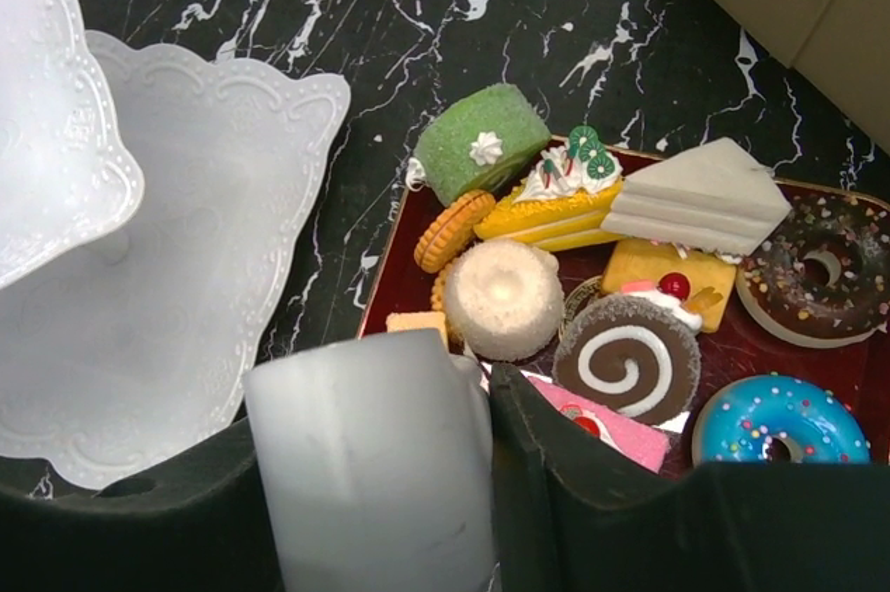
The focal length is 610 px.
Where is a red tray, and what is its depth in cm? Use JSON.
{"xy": [858, 369], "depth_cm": 27.4}
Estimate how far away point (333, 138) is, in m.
0.329
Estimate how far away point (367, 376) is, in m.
0.093
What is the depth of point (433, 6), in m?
0.365
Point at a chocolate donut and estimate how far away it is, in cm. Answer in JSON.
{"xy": [821, 312], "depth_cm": 25.8}
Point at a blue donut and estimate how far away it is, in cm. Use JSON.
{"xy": [768, 410], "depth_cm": 25.0}
